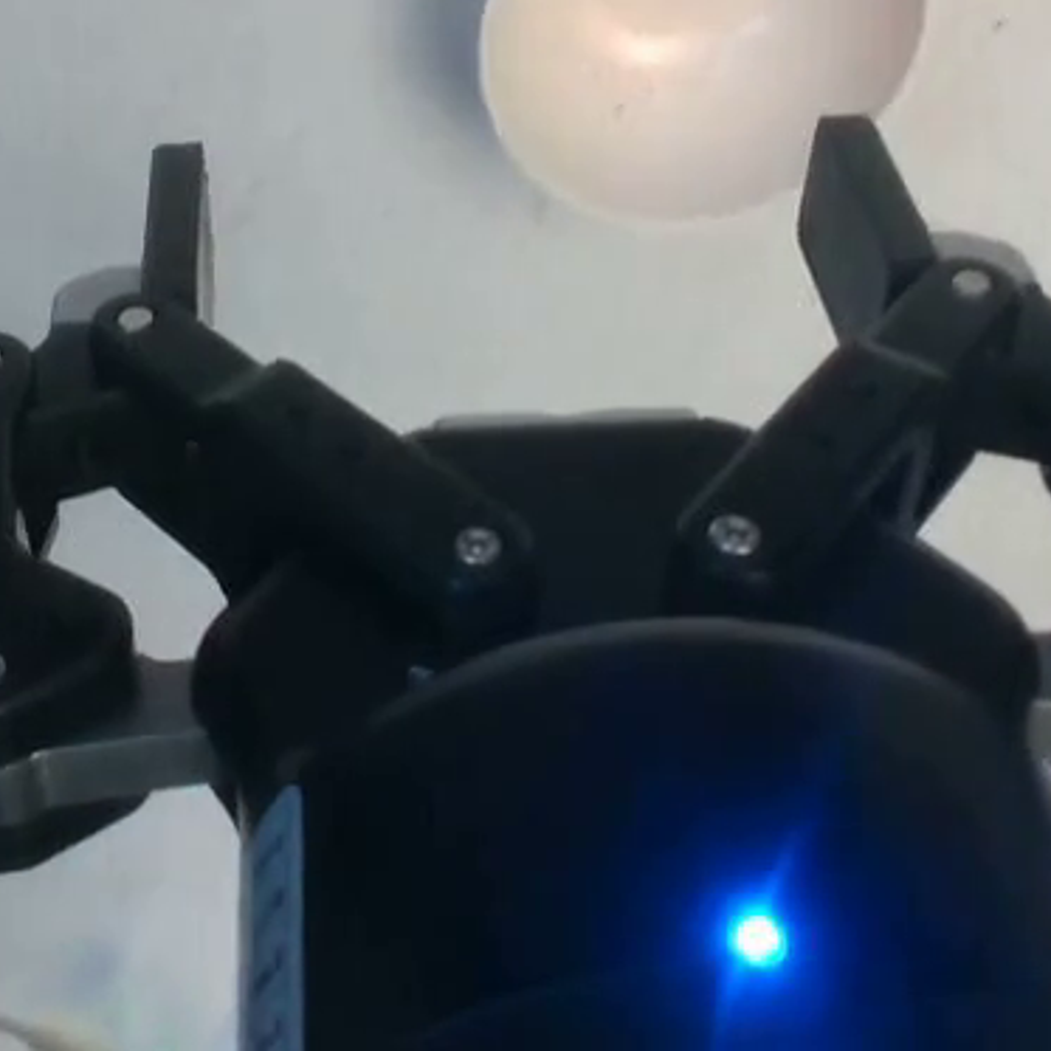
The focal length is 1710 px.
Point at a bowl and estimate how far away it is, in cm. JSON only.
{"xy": [703, 9], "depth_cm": 50.2}
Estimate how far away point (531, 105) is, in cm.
48.8
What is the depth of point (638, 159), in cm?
49.8
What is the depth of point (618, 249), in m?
0.566
